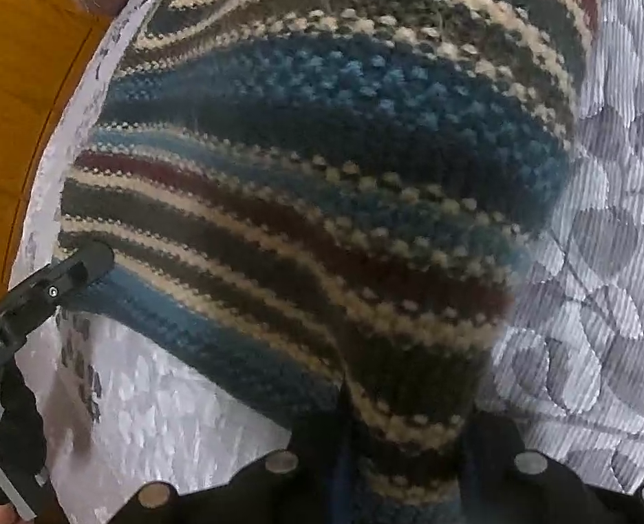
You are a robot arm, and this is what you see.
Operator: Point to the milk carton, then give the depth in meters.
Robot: I'd need a view that shows the milk carton, and this one doesn't.
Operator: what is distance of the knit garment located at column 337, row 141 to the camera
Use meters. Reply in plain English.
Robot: Estimated at 0.089 m.
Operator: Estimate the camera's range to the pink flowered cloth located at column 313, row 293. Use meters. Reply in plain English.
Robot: I'd need a view that shows the pink flowered cloth, and this one doesn't.
